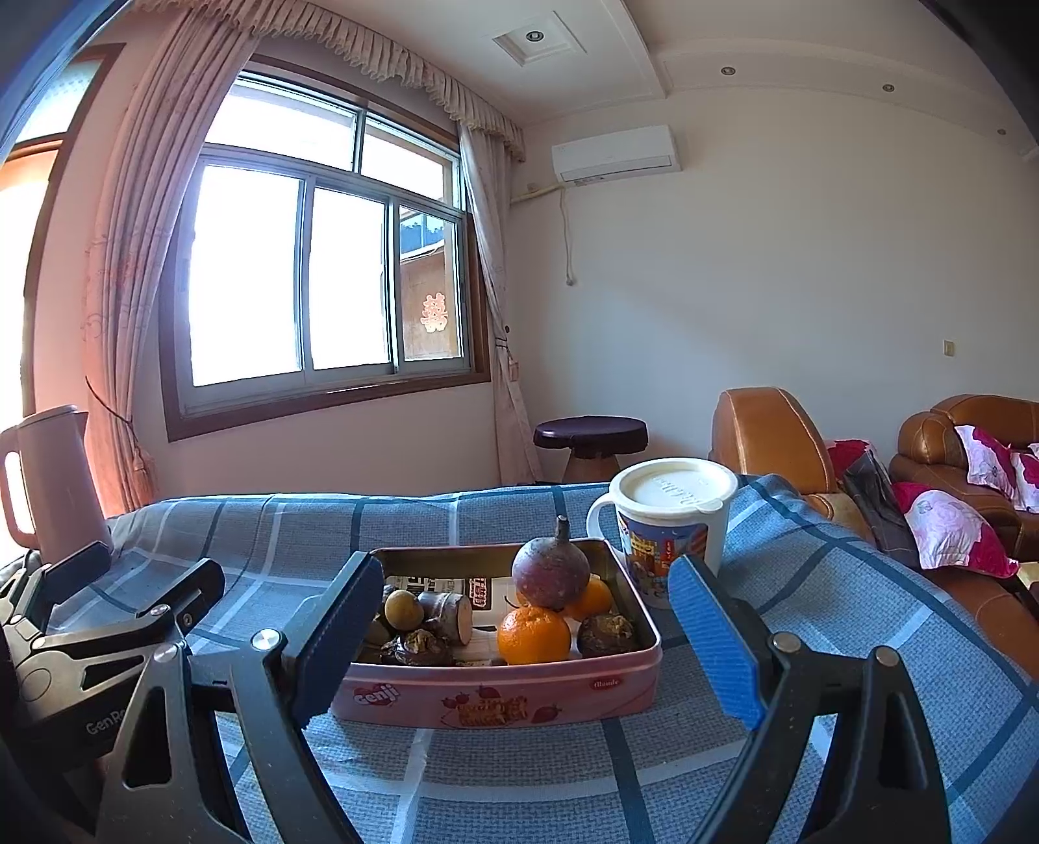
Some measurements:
Width of the purple fruit at (550, 567) greater than 0.1 m?
no
I want the one farther from the camera, the purple fruit at (550, 567) or the box.
the purple fruit
